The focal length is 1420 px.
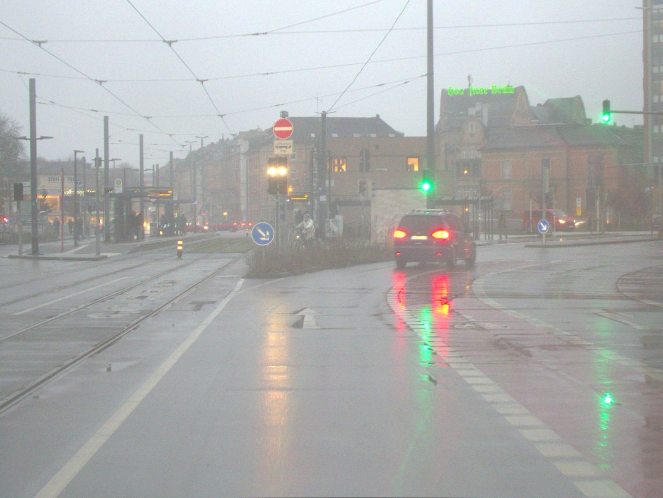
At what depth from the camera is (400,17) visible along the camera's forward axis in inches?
1611

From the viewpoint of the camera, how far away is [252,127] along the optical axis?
41.3m

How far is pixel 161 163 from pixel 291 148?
214 inches

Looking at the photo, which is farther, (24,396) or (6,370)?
(6,370)

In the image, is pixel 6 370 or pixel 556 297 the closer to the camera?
pixel 6 370

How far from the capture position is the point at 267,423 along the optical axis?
36.9 m

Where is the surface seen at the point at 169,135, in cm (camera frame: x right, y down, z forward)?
(-420, -291, 3689)

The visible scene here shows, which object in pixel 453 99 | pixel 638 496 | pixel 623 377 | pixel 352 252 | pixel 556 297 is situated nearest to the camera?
pixel 638 496

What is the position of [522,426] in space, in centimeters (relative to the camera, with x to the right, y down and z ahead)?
(143, 132, 1066)

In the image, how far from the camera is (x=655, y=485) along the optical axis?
27.1 ft

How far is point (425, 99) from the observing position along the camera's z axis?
135ft

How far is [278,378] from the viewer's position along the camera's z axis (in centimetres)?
3699

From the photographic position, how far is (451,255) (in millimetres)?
42840

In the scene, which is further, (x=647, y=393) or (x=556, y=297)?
(x=556, y=297)

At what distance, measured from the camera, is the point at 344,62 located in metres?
41.1

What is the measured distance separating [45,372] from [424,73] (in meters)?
28.2

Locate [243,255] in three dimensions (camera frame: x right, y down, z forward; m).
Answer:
(-2.30, 0.17, 37.13)

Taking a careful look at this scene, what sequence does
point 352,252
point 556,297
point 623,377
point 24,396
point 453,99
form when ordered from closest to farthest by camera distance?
point 24,396 < point 623,377 < point 352,252 < point 453,99 < point 556,297

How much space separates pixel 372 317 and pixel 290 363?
2441 mm

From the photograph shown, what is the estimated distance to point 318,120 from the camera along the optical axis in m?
41.3

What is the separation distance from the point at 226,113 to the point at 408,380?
9796 mm

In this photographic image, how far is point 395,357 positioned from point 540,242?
2773 cm

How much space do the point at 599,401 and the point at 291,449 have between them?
2533 centimetres
